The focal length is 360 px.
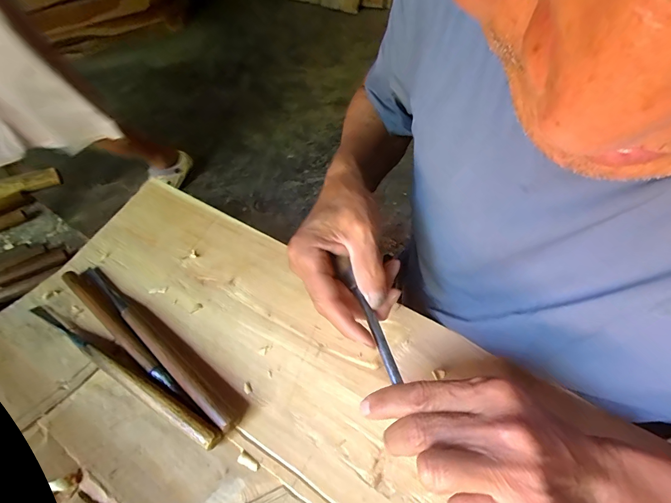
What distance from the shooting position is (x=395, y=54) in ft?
1.062

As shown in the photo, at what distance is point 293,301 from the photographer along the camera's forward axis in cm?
36.6

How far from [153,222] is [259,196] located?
2.905ft

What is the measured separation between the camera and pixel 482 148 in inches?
9.51

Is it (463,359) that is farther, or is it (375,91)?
(375,91)

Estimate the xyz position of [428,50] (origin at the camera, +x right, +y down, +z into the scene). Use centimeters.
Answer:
(7.2, -15.7, 27.6)

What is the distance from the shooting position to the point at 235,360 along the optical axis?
34.0cm

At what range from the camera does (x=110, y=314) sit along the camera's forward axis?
360 mm

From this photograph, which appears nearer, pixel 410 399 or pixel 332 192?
pixel 410 399

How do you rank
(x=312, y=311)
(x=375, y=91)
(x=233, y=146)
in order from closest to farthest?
(x=312, y=311) → (x=375, y=91) → (x=233, y=146)

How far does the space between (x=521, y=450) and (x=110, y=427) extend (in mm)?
312

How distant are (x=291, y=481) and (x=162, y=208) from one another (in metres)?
0.337

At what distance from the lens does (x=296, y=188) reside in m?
1.314

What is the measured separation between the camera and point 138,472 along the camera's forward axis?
278mm

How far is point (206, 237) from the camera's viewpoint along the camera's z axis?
1.373ft

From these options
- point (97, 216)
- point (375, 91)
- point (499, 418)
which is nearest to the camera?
point (499, 418)

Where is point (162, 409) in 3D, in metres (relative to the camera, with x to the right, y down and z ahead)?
(-0.146, 0.133, 0.299)

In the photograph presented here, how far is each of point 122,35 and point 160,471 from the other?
2.500m

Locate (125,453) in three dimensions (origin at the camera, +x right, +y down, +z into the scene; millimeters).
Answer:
(-169, 163, 287)

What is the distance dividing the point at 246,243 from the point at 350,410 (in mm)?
209

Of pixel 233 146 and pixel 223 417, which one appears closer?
pixel 223 417

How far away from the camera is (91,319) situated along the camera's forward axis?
1.207 feet

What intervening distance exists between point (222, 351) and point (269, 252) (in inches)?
4.48
